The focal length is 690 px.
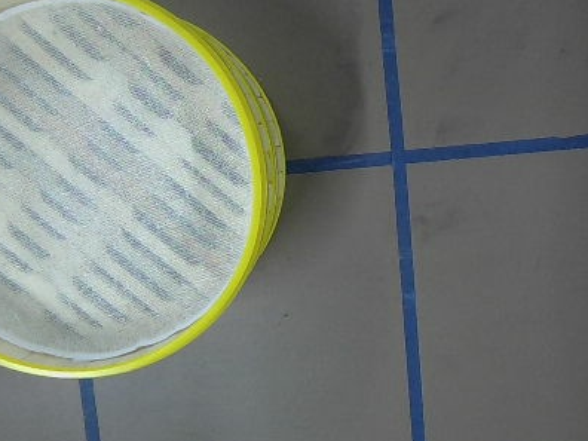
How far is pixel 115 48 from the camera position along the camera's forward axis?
414 millimetres

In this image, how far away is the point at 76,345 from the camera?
423mm

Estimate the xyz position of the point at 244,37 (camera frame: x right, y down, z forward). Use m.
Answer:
(-0.035, -0.129, 0.491)

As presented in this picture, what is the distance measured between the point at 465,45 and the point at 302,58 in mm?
117

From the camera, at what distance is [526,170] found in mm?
490

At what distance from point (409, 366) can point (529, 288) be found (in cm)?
10.7

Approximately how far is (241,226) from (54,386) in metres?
0.22

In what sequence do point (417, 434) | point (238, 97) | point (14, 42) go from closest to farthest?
point (238, 97) < point (14, 42) < point (417, 434)

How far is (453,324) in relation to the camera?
51.0cm

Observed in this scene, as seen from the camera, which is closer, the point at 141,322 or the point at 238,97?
the point at 238,97

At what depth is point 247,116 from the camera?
1.246 feet

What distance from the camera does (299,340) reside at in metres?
0.52

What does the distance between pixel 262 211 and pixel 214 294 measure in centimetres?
6.6

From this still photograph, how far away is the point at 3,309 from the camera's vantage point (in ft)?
1.41

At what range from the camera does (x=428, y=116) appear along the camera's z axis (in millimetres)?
489

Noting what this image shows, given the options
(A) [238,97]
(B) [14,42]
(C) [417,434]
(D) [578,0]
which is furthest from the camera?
(C) [417,434]

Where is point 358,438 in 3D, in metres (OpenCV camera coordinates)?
(0.049, 0.166, 0.528)

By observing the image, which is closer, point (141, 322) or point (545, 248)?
point (141, 322)

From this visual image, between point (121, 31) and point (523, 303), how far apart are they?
0.33 metres

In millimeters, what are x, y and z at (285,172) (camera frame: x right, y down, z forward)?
(-6, -34, 495)

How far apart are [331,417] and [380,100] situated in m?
0.24

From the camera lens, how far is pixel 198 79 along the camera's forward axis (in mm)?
413

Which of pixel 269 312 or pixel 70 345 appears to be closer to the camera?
pixel 70 345
